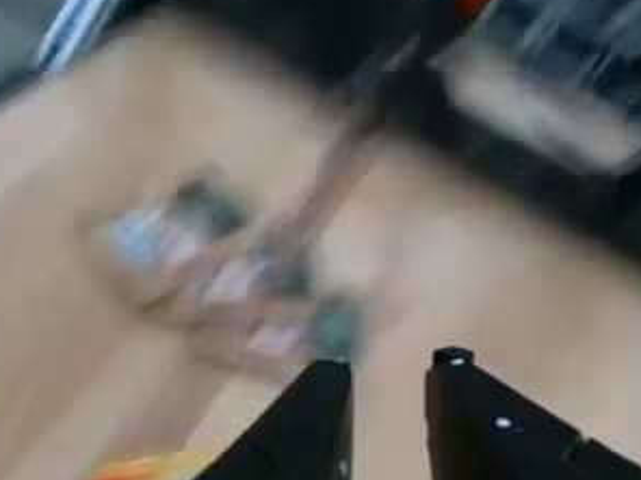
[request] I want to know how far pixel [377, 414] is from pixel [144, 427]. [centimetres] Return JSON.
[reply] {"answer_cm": 10.5}
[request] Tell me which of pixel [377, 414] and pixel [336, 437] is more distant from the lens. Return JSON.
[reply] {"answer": "pixel [377, 414]"}
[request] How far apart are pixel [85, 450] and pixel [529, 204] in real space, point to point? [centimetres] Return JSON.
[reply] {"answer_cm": 33.1}
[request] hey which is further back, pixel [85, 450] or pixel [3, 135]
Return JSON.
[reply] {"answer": "pixel [3, 135]"}
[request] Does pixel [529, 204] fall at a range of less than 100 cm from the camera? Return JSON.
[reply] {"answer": true}
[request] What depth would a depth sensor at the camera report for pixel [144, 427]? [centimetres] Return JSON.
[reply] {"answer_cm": 27.7}
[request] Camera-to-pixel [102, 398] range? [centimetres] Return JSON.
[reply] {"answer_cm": 27.9}
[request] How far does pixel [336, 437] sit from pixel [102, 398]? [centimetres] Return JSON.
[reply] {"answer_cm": 22.7}
